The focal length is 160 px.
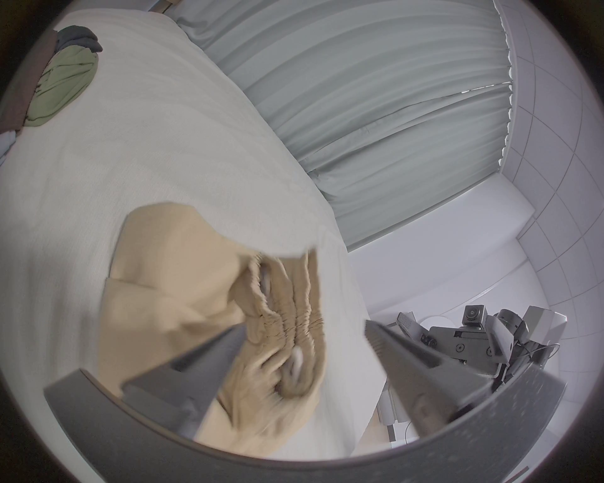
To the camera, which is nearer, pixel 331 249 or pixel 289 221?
pixel 289 221

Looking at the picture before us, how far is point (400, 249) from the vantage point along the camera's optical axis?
1797mm

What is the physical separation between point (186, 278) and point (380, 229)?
6.794ft

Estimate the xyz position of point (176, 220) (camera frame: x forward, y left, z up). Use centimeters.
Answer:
(12.8, 11.6, 2.0)

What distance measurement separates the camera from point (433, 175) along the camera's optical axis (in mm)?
1327

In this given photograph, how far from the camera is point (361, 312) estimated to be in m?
0.756

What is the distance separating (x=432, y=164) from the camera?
122.2 centimetres

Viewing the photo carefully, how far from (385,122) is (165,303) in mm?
1412

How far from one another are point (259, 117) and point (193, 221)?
0.921m

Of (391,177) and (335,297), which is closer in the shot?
(335,297)

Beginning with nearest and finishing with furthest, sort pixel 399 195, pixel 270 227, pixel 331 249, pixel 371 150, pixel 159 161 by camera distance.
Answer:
pixel 159 161
pixel 270 227
pixel 331 249
pixel 371 150
pixel 399 195

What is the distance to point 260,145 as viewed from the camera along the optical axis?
0.552 m

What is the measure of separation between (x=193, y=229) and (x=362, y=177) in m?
1.436

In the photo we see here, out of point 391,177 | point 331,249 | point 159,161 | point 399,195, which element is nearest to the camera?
point 159,161

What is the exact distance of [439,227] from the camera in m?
1.616

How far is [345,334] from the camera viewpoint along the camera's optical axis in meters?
0.439

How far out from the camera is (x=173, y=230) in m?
0.124

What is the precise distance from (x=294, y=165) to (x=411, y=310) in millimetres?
2324

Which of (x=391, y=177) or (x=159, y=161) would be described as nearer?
(x=159, y=161)

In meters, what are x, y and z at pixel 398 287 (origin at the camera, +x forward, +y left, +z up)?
(1.665, -1.105, -0.517)

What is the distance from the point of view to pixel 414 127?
954 millimetres

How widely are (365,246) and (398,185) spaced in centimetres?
89.5

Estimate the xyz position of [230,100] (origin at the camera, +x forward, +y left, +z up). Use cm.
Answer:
(48.5, 28.1, 56.2)
